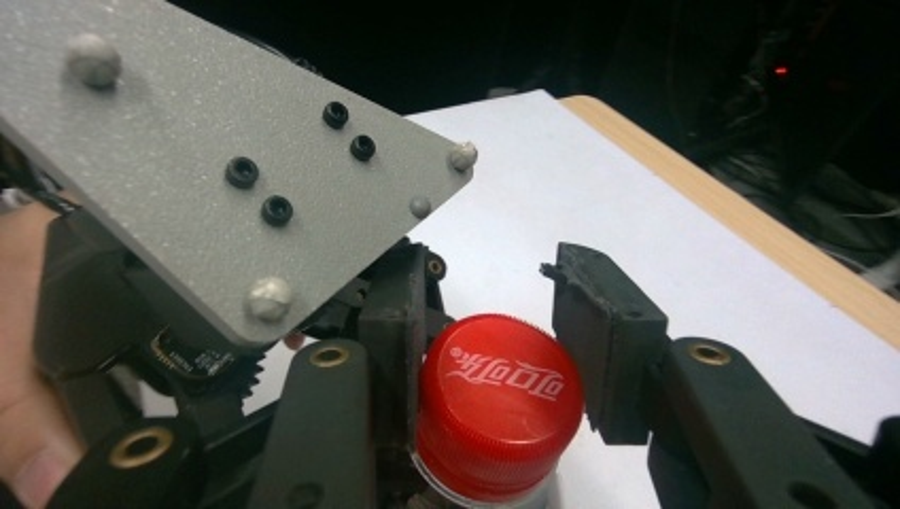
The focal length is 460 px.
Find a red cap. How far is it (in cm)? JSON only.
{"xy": [502, 397], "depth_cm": 7.8}
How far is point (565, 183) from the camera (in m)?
0.46
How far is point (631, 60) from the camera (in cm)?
143.6
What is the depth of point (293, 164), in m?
0.06
